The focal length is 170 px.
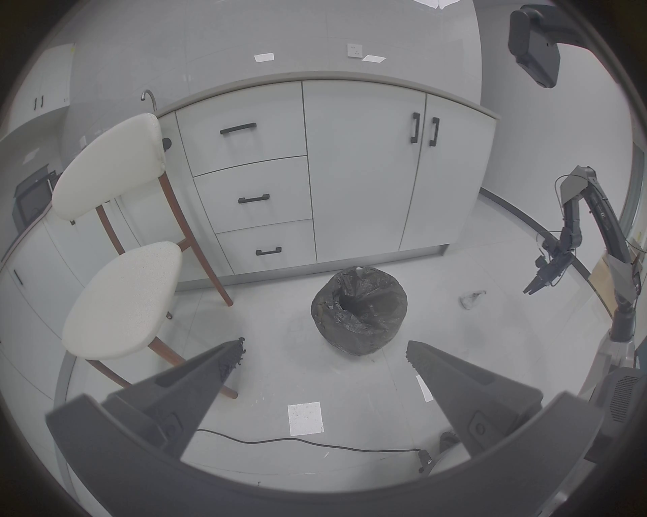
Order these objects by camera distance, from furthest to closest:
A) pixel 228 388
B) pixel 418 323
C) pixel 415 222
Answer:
pixel 415 222, pixel 418 323, pixel 228 388

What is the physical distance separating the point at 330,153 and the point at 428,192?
1.406 feet

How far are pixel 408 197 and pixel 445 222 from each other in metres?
0.288

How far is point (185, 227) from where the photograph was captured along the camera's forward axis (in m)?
0.469

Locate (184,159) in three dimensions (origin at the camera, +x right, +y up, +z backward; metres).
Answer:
(-0.427, 0.311, -0.405)

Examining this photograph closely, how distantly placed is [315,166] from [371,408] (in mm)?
773

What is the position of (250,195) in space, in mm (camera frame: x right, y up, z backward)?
(-238, 210, -532)

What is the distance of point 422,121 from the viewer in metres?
0.435

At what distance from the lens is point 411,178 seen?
0.571 metres

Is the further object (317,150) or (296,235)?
(296,235)

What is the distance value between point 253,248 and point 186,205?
0.295 m

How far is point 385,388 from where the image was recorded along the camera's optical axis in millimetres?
469

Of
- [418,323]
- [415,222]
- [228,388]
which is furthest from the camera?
[415,222]

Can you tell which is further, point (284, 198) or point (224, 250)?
point (224, 250)

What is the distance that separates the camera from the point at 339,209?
621mm

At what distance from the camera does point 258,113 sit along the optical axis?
0.378m

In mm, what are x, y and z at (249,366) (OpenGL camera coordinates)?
(-267, -384, -542)

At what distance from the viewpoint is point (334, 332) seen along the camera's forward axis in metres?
0.429

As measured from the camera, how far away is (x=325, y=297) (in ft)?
1.535

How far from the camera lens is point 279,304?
2.461ft

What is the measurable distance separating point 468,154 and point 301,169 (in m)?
0.672

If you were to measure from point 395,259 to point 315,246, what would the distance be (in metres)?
0.472

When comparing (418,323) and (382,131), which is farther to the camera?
(418,323)
